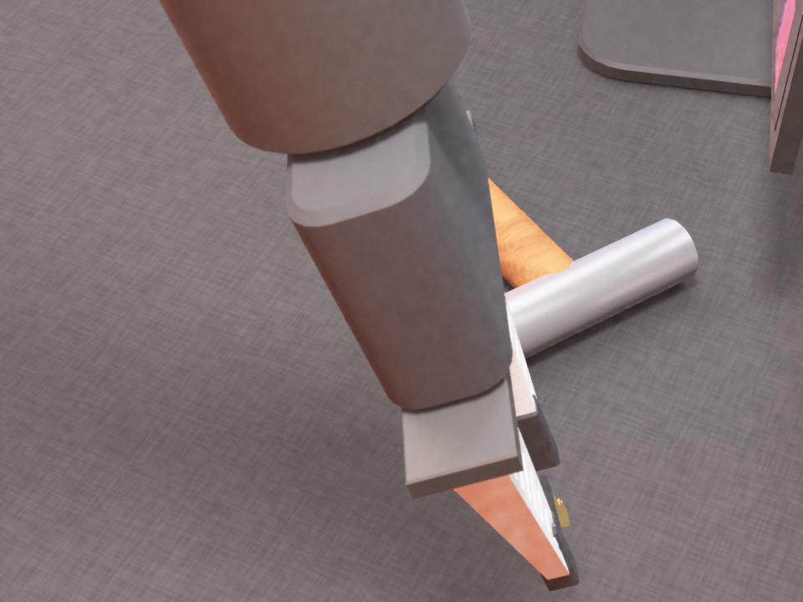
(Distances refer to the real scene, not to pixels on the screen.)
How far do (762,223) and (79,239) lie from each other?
295 millimetres

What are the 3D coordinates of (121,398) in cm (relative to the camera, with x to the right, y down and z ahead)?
(-10.8, 3.7, 52.8)

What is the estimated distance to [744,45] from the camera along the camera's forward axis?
26.34 inches

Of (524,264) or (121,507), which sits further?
(524,264)

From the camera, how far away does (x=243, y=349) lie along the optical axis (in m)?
0.545

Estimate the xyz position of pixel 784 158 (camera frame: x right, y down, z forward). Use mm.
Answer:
(133, -49, 476)

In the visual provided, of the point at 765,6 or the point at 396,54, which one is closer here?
the point at 396,54

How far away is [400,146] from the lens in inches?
10.13

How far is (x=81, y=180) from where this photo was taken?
0.617m

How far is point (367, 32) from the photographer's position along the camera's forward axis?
0.803ft

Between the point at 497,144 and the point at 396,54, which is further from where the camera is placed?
the point at 497,144

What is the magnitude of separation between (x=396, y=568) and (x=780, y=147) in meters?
0.197

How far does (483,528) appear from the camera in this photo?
0.486 m

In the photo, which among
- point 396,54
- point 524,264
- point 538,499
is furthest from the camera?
point 524,264

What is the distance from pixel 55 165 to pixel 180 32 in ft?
1.270

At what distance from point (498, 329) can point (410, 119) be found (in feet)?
0.160

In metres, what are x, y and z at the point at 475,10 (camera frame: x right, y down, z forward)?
(0.038, -0.150, 0.708)

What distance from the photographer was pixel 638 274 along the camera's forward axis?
1.779 ft

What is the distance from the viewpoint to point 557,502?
1.289 feet

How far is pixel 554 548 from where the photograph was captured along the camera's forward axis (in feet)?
1.121

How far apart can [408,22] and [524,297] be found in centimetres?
28.7

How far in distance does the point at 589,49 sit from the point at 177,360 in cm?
26.4

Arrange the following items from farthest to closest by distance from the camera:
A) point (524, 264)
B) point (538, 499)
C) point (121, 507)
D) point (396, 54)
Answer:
point (524, 264), point (121, 507), point (538, 499), point (396, 54)
